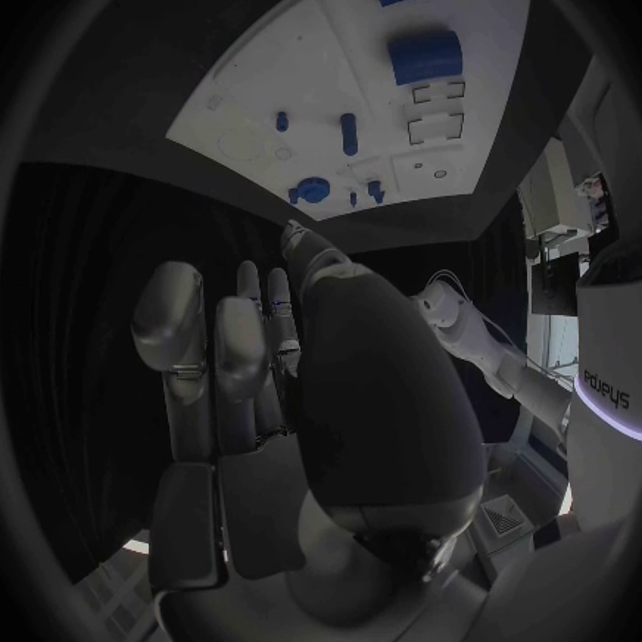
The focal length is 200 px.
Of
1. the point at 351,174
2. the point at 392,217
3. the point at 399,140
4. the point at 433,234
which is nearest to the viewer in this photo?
the point at 399,140

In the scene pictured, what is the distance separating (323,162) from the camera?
0.268m

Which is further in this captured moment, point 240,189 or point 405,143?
point 240,189

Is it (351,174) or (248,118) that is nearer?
(248,118)

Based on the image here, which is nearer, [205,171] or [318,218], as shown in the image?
[205,171]

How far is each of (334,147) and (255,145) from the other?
0.361 feet

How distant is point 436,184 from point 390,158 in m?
0.124

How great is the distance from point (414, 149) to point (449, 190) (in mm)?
157

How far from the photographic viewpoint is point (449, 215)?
43.9cm

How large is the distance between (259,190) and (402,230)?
43.6cm

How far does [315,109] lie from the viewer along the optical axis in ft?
0.534

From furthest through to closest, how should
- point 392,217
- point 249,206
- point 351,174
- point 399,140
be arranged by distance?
1. point 392,217
2. point 249,206
3. point 351,174
4. point 399,140

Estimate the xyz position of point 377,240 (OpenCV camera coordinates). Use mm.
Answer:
(202, -228, 667)

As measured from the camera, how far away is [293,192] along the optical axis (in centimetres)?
33.6

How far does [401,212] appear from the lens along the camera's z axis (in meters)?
0.442

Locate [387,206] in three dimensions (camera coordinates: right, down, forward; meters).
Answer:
(0.155, -0.210, 0.413)

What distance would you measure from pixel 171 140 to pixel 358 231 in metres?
0.516

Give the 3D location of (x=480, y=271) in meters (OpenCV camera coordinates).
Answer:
(1.064, -0.257, 1.051)

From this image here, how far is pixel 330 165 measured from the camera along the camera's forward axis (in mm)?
276

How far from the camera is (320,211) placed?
440 mm

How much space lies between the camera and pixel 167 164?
206 mm

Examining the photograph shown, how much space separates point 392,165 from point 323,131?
0.129 m

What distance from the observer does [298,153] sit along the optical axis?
0.808ft
